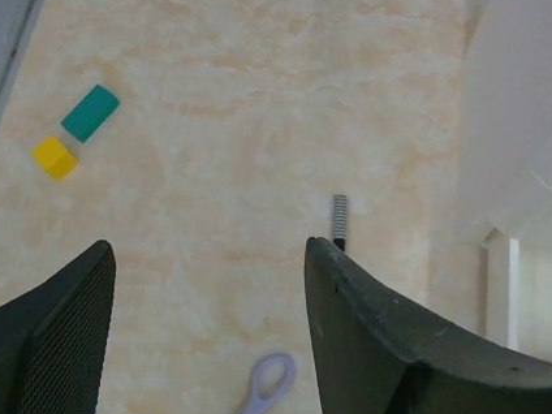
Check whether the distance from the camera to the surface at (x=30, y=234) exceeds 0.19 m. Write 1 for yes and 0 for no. 1
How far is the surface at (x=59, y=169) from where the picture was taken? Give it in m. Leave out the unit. 0.460
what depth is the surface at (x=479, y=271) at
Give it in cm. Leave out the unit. 42.7
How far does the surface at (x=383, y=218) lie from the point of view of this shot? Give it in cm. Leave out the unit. 44.5
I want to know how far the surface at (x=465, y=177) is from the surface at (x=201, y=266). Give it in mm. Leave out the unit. 208
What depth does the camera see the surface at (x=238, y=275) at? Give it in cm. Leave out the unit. 43.6
